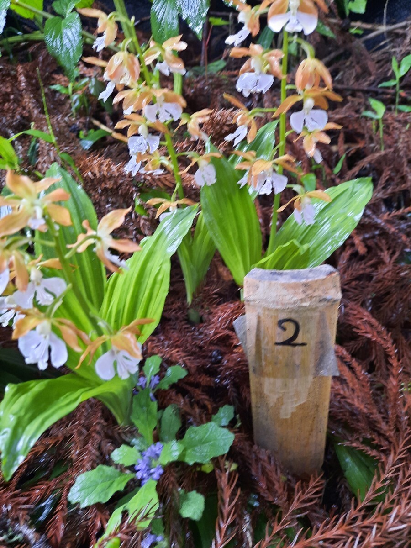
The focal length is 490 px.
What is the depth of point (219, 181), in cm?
46.2
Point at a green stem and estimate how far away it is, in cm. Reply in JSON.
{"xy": [281, 137], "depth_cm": 43.0}
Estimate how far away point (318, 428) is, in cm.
38.7
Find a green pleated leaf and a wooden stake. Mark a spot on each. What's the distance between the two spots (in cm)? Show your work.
Green pleated leaf: at (231, 219), depth: about 47.2 cm
Wooden stake: at (291, 360), depth: about 34.8 cm
Gap in the image plane: about 11.8 cm
Depth gap = 47.2 - 34.8 = 12.4 cm
Total distance = sqrt(gap in the image plane^2 + depth gap^2) = sqrt(11.8^2 + 12.4^2) = 17.1 cm
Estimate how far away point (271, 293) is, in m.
0.327
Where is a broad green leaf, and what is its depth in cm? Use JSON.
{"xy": [68, 235], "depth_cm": 42.1}
